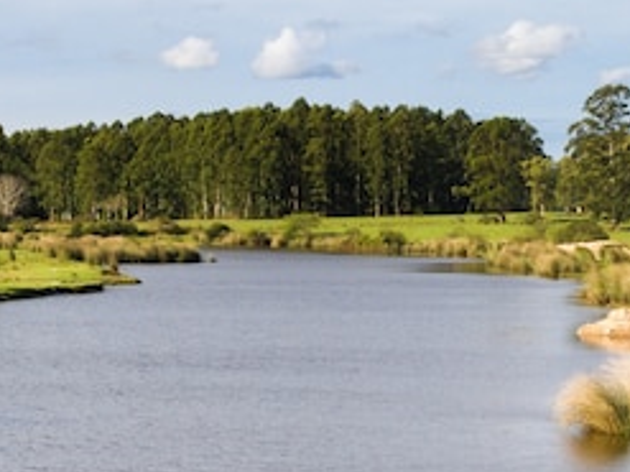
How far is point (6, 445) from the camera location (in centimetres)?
2873

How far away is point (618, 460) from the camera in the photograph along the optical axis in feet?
92.7

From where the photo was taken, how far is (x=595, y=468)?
27.3m

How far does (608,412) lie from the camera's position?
1202 inches

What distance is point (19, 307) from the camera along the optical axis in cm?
6859

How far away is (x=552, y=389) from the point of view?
39037 mm
